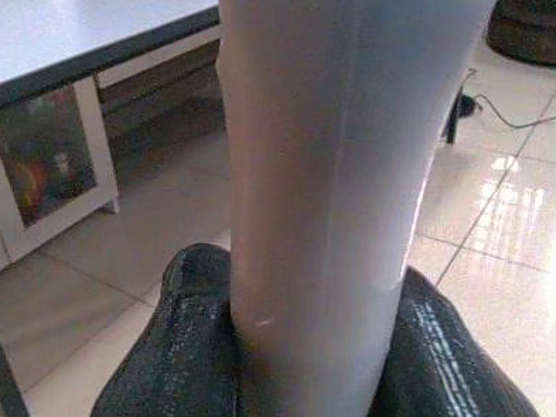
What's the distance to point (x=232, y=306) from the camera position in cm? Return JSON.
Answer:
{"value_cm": 7.0}
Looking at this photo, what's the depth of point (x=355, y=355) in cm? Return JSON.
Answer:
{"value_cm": 6.6}
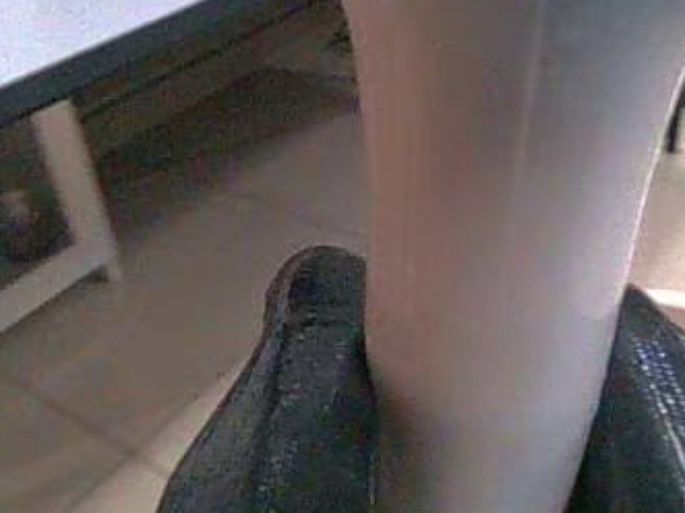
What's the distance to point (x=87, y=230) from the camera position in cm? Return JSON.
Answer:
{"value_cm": 123.7}
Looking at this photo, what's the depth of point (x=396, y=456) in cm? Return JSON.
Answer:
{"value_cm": 7.3}
